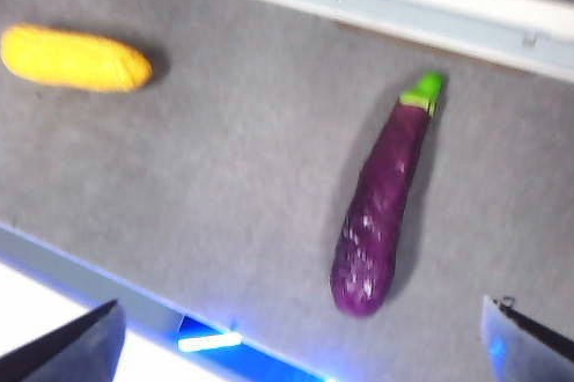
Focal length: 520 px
1. Which is nearer in depth, the oven door or the corn cob?
The oven door.
2. To pick up the eggplant, how wide is it across?
3.3 cm.
3. What's the end-to-end length of the eggplant?
15.6 cm.
4. Please estimate how far the oven door @ (476, 8) lies from the corn cob @ (75, 57).
28.9 cm.
